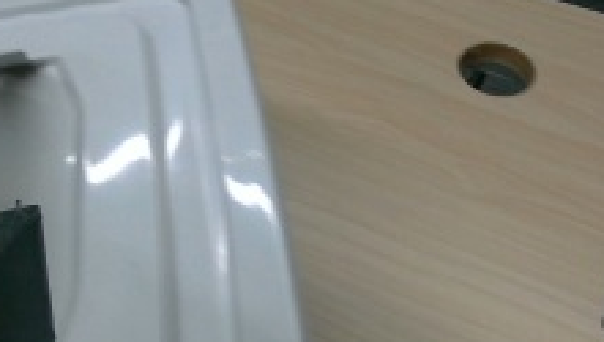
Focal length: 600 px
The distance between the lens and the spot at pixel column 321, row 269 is 12.0 inches.
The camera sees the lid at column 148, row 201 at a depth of 7.7 inches.
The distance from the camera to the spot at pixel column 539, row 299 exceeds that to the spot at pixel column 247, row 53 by 3.0 inches.
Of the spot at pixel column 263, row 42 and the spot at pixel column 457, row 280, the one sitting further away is the spot at pixel column 263, row 42.
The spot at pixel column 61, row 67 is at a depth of 8.8 inches.
